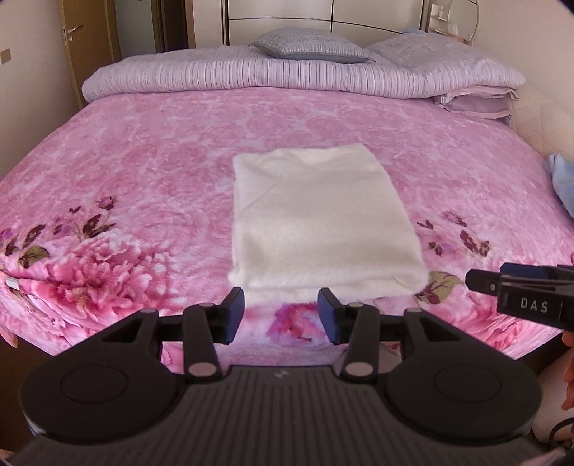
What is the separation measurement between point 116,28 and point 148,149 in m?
2.329

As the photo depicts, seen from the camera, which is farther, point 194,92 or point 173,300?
point 194,92

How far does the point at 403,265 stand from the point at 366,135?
487 millimetres

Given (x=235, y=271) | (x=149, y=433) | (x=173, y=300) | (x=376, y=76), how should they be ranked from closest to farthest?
(x=149, y=433) → (x=235, y=271) → (x=173, y=300) → (x=376, y=76)

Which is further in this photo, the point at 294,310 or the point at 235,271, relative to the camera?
the point at 294,310

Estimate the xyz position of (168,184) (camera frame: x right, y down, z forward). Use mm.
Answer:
(-209, -86, 463)

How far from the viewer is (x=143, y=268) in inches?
12.76

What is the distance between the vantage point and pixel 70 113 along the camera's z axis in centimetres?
159.5

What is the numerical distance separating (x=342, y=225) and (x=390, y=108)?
733mm

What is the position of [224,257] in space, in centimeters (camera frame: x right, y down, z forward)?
(-7.4, 3.6, 34.4)

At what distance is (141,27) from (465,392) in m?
3.968

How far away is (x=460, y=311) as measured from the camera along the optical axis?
293 mm

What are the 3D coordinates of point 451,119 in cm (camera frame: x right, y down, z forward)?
(65.2, -42.4, 81.1)

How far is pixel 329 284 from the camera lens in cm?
26.1

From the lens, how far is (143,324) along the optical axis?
8.1 centimetres

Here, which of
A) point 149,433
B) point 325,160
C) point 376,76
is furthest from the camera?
point 376,76

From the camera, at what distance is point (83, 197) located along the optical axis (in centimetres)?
43.1

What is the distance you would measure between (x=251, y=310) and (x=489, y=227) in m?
0.451

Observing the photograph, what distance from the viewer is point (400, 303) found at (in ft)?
0.999

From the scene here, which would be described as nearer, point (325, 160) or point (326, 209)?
point (326, 209)

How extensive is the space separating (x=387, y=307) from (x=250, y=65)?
90.3 centimetres

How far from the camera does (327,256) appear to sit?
0.885 ft

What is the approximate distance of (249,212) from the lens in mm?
297
